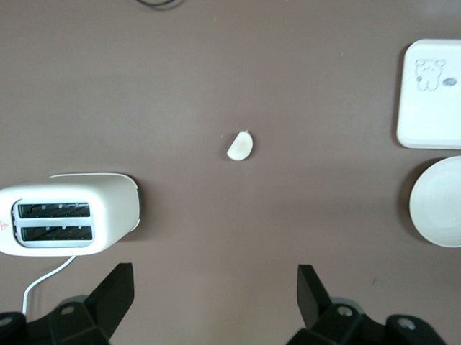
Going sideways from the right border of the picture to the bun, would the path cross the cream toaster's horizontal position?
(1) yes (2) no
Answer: (2) no
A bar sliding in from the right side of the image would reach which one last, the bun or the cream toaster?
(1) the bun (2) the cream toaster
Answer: (2) the cream toaster
